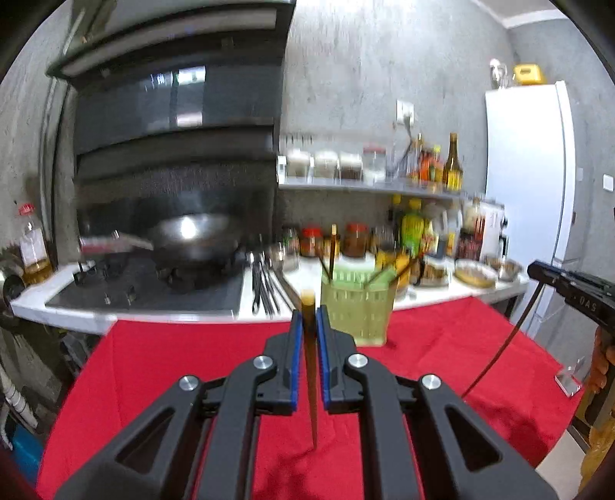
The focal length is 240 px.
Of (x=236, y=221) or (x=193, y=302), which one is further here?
(x=236, y=221)

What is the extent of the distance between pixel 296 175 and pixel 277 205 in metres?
0.155

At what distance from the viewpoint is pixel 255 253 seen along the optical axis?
2.883ft

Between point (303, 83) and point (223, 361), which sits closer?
point (223, 361)

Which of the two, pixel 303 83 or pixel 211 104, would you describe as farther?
pixel 303 83

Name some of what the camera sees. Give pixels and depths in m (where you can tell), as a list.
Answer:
- brown chopstick [312,385]
- pale green slotted utensil holder [358,308]: 0.409 m
- red cloth [192,365]: 0.350 m

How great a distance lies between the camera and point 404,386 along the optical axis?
69 millimetres

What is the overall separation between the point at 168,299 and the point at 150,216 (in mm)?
432

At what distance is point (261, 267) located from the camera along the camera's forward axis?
2.535 ft

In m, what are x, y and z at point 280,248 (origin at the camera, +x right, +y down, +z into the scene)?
(-0.092, -0.038, 0.826)

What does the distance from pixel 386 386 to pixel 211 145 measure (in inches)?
33.77

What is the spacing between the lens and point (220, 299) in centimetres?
56.2

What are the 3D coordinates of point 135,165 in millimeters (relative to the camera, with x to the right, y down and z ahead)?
(-641, -351, 665)

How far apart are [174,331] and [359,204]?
77.9 cm

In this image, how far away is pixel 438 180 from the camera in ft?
2.679

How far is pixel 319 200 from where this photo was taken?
87.8 centimetres

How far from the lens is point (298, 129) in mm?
773

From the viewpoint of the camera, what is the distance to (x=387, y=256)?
1.895ft
